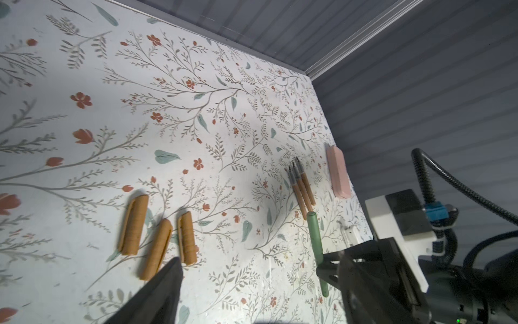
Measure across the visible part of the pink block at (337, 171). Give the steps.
Physical span ≈ 16.3 cm
Edge pixels: (333, 145), (343, 198)
Span in the image = √((343 − 333)² + (198 − 145)²) = 54 px
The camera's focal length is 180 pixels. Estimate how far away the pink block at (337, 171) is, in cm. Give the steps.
Distance from the camera = focal length × physical span / span in the image = 180 × 16.3 / 54 = 54.3 cm
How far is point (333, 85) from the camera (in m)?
0.74
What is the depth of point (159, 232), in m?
0.20
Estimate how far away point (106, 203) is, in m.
0.18
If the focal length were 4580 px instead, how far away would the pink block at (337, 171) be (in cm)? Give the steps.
Distance from the camera = focal length × physical span / span in the image = 4580 × 16.3 / 54 = 1382.5 cm
